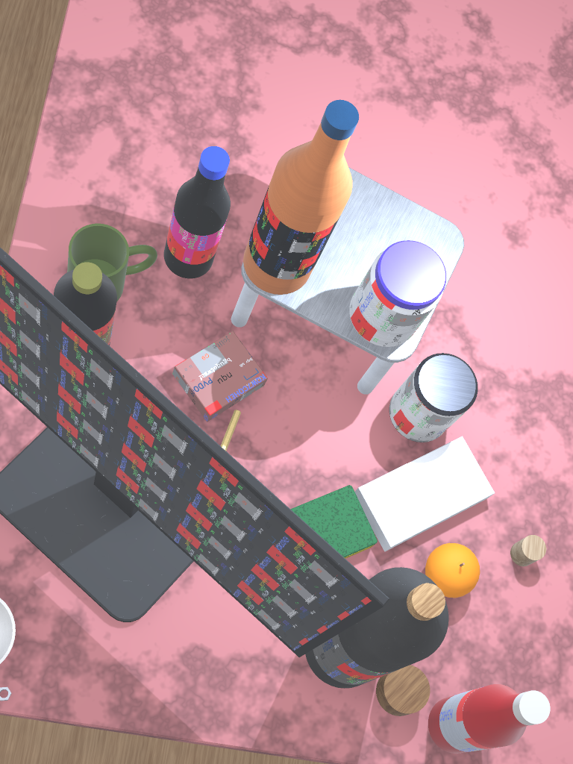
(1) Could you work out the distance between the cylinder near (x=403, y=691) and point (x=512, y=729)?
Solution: I get 0.16m.
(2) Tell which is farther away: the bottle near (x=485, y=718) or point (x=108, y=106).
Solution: Point (x=108, y=106), by depth.
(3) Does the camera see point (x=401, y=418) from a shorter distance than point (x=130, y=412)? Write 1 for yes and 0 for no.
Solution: 0
